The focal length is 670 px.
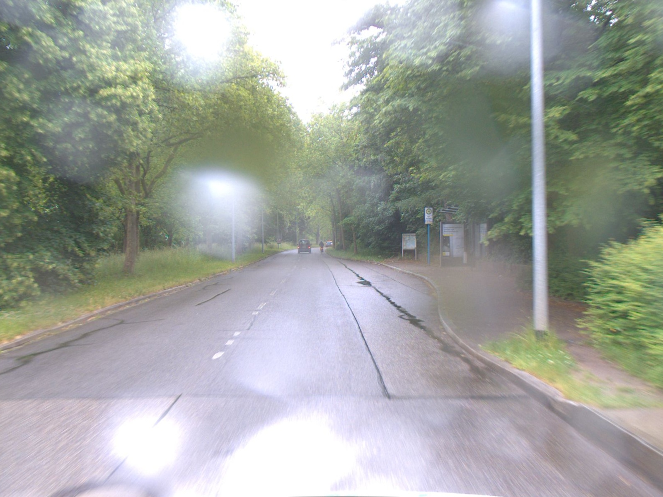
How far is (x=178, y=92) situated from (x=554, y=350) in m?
16.7

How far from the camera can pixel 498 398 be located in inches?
272

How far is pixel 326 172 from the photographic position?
73140 mm

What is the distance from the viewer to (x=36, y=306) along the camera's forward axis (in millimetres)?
15144

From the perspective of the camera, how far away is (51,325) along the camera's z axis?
12.5 m

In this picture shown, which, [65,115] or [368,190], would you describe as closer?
[65,115]

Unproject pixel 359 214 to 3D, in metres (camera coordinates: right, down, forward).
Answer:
(2.23, -2.59, 53.11)

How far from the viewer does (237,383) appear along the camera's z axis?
301 inches

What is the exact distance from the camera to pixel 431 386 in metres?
7.42

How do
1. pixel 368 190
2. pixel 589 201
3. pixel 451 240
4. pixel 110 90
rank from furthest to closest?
pixel 368 190, pixel 451 240, pixel 110 90, pixel 589 201

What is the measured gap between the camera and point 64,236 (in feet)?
58.9

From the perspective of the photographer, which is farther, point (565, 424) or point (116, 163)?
point (116, 163)

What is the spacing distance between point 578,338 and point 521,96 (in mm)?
4697

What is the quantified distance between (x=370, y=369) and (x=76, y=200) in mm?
12989

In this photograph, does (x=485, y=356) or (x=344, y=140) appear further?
(x=344, y=140)

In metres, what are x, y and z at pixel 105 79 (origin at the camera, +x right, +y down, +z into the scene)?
(-5.43, -3.87, 16.12)

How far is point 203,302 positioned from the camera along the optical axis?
730 inches

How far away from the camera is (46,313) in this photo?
46.0ft

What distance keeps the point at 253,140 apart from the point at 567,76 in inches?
721

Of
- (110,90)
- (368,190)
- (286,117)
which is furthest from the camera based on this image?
(368,190)

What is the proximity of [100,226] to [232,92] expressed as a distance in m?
8.56

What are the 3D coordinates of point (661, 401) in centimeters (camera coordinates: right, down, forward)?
(275, 122, 554)

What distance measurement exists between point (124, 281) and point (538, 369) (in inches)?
731
